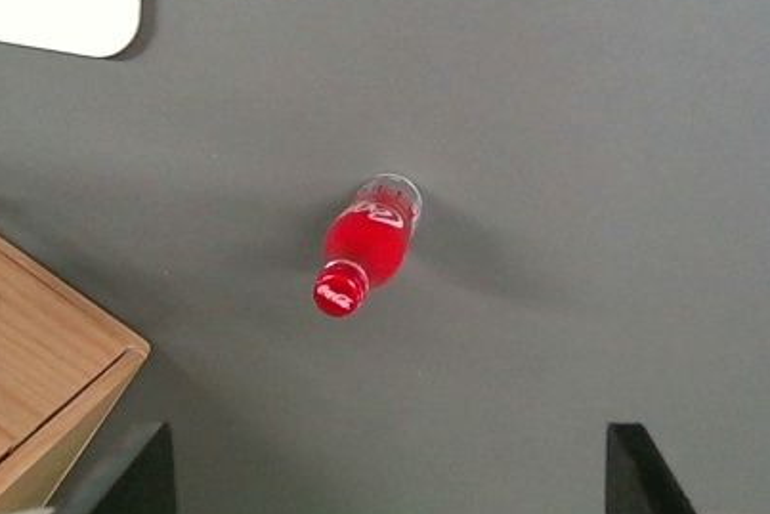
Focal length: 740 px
Should the jaws be shifted right to match up with the red bottle? No
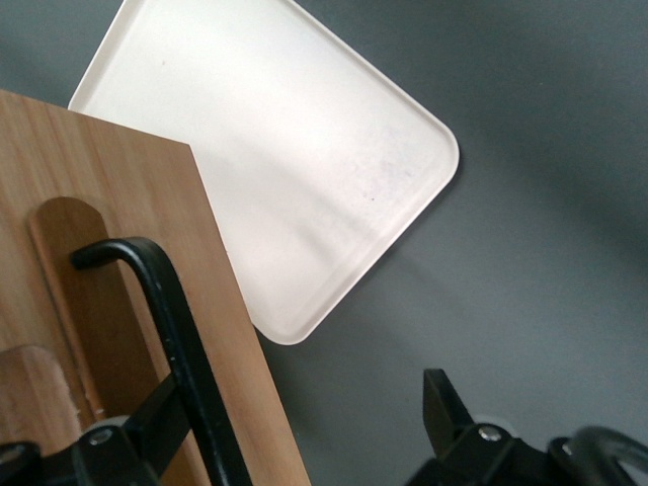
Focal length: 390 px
Should the jaws be shifted right to match up with the tray at (272, 132)? No
